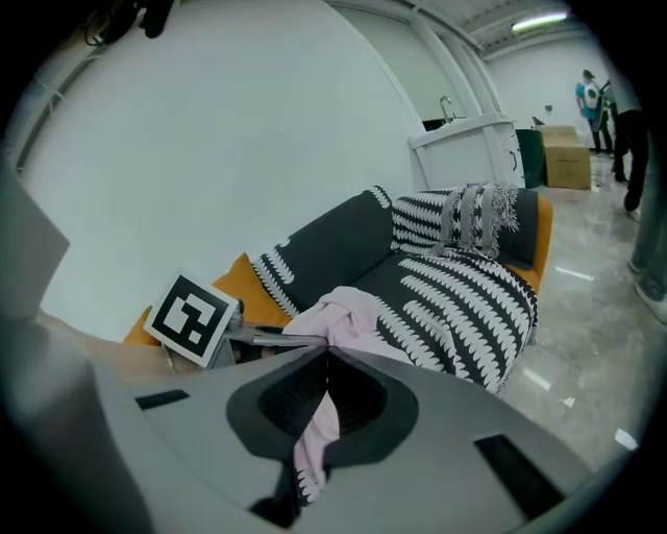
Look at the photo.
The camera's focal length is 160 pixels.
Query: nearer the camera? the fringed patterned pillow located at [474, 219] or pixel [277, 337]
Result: Pixel [277, 337].
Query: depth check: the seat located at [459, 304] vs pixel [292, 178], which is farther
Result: Pixel [292, 178].
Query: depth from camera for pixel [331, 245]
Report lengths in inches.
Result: Approx. 23.8 inches.
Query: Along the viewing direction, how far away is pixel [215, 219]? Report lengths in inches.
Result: Approx. 20.0 inches.
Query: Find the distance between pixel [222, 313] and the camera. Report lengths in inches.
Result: Approx. 4.4 inches.
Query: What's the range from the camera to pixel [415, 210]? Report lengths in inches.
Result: Approx. 20.9 inches.
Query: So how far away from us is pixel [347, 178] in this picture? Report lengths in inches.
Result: Approx. 25.4 inches.
